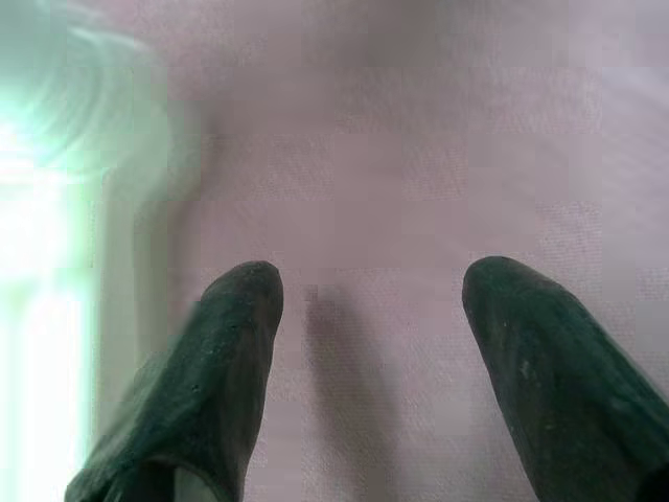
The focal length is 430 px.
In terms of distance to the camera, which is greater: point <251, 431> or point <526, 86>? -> point <526, 86>
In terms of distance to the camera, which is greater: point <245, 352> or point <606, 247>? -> point <606, 247>
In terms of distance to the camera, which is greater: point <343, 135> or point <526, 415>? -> point <343, 135>
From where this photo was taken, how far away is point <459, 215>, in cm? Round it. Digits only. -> 13
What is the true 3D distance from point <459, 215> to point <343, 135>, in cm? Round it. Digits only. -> 5
